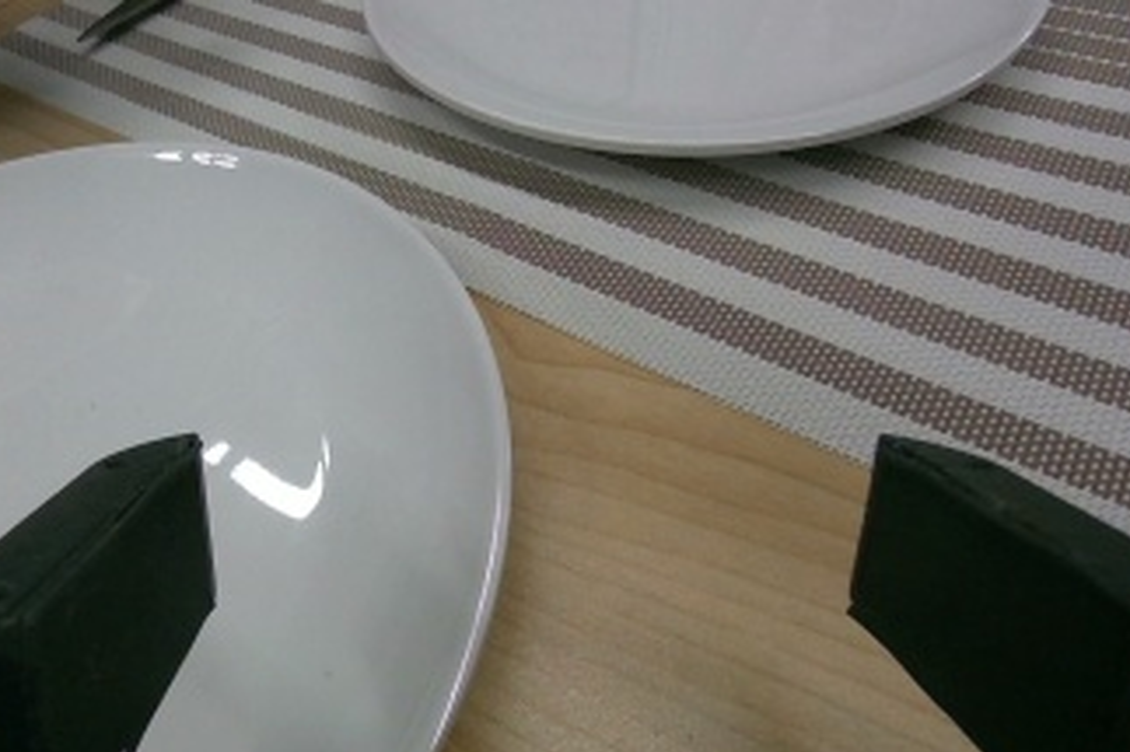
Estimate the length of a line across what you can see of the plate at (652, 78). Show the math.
Actual size ≈ 14.4 cm
Edges: (407, 78), (981, 78)
Size in pixels = 981 − 407 = 574 px
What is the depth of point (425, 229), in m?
0.201
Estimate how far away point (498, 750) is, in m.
0.125
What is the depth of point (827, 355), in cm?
16.3
